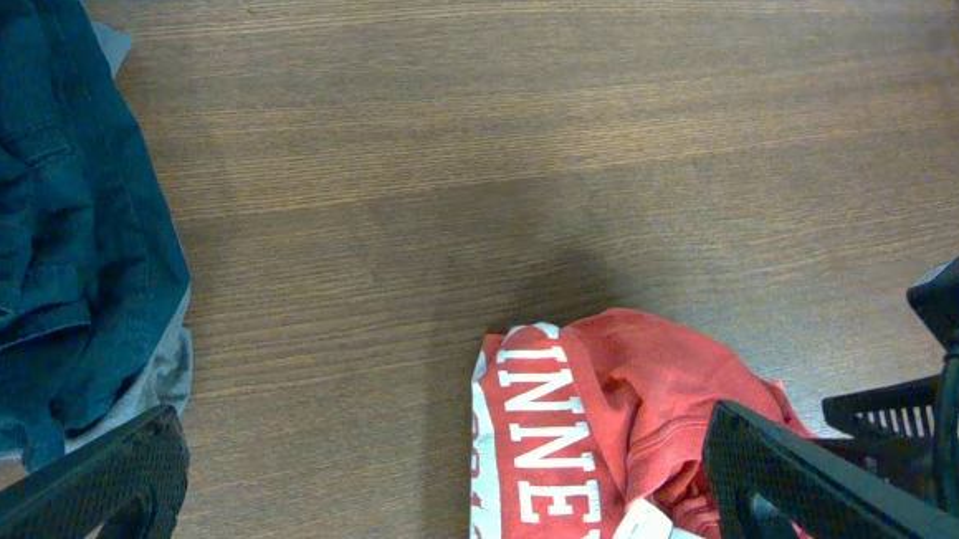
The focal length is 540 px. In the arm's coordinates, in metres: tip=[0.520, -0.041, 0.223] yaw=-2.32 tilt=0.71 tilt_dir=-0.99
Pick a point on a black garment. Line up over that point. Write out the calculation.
Black garment: pixel (53, 268)
Spot straight below the gripper: (367, 385)
Offset right in the image ≈ -0.143 m
Offset up in the image ≈ 0.050 m
Image right, in the arm's axes = (cos(yaw), sin(yaw)) = (cos(-2.32), sin(-2.32)) = (-0.681, -0.732)
Image up, in the arm's axes = (-sin(yaw), cos(yaw)) = (0.732, -0.681)
Move = offset right · image right + offset up · image up = -0.143 · (-0.681, -0.732) + 0.050 · (0.732, -0.681) = (0.134, 0.071) m
Goal = tip + move = (0.520, -0.041) + (0.134, 0.071) = (0.654, 0.030) m
Distance to move = √(0.134² + 0.071²) = 0.152 m
Lined up already (within 0.02 m)? 0.152 ≥ 0.02, so no
